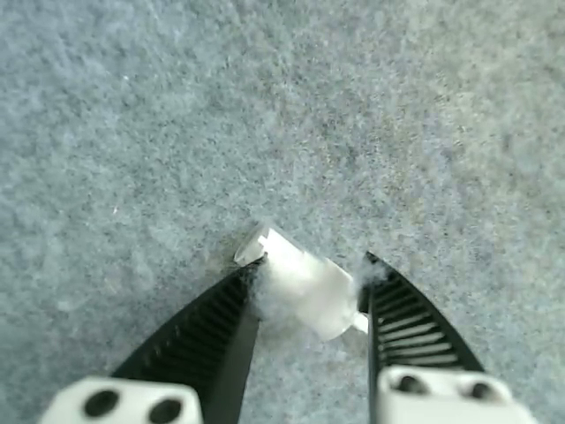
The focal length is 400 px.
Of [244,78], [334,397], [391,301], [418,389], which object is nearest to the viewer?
[418,389]

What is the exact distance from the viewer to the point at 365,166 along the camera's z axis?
0.470ft

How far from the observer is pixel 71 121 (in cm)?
12.2

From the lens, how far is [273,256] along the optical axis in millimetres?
138

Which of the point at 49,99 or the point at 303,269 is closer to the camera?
the point at 49,99

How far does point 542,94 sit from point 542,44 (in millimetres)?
18

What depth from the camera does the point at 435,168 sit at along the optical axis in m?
0.149

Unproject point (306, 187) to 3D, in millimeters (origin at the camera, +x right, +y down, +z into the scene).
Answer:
(9, -8, 141)

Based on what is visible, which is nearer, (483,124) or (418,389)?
(418,389)

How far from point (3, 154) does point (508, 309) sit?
196 mm

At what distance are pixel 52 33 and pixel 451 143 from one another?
0.445 ft

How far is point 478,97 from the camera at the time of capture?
0.145 meters

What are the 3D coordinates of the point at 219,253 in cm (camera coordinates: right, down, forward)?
(-2.2, 1.5, 14.1)

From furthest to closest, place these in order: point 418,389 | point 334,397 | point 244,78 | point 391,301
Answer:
point 334,397
point 244,78
point 391,301
point 418,389

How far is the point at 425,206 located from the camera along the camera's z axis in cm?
15.1

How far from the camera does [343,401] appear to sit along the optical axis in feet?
0.544

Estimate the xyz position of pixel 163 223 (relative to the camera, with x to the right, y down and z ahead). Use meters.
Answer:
(-0.040, 0.004, 0.134)

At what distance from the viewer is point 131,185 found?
13.0 centimetres

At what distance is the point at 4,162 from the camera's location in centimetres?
12.1

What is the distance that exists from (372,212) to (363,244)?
0.042 ft

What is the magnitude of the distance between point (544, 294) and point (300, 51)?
0.474 feet

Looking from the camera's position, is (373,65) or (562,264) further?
(562,264)

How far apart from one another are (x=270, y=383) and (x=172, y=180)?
3.47 inches
